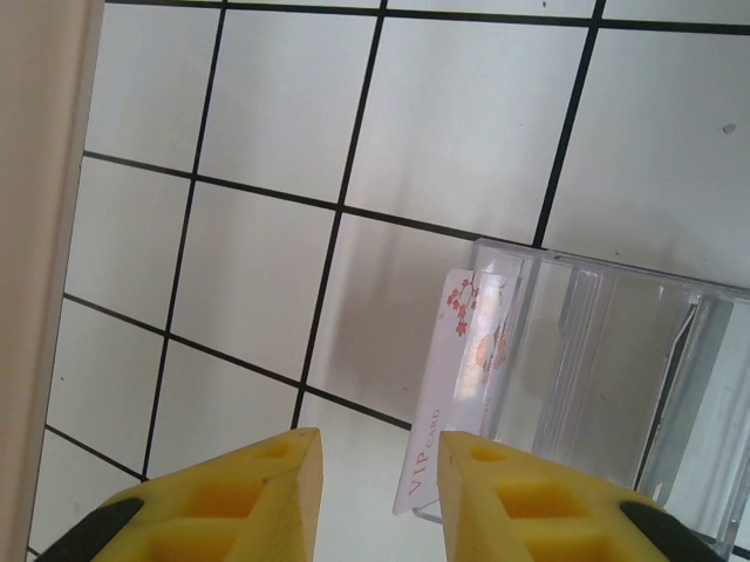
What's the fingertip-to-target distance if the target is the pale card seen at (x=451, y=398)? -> The Euclidean distance from the gripper fingertips to the pale card seen at (x=451, y=398) is 3.1 in.
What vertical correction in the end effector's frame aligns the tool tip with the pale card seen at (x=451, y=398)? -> The up/down move of the end effector in its own frame that lines it up with the pale card seen at (x=451, y=398) is 1.5 in down.
